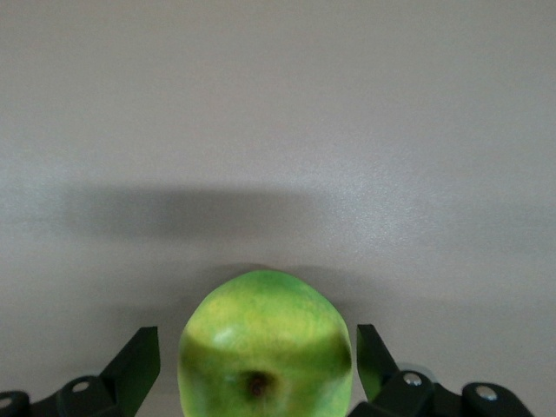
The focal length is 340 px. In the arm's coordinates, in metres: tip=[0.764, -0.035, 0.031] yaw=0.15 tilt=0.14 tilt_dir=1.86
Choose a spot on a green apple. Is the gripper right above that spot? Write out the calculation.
Green apple: at (265, 347)
Going straight down, the gripper lands at: (257, 332)
Gap right in the picture ~ 0.006 m
Gap up in the picture ~ 0.004 m
Picture right, in the arm's axes = (cos(yaw), sin(yaw)) = (cos(0.15), sin(0.15)) = (0.989, 0.149)
Picture up, in the arm's axes = (-sin(yaw), cos(yaw)) = (-0.149, 0.989)
Move = gap right * picture right + gap up * picture up = 0.006 * (0.989, 0.149) + 0.004 * (-0.149, 0.989) = (0.005, 0.005) m
Target = tip + move = (0.764, -0.035) + (0.005, 0.005) = (0.769, -0.030) m
Length of the move = sqrt(0.005**2 + 0.005**2) = 0.007 m
Lined up (within 0.02 m)? 0.007 < 0.02, so yes
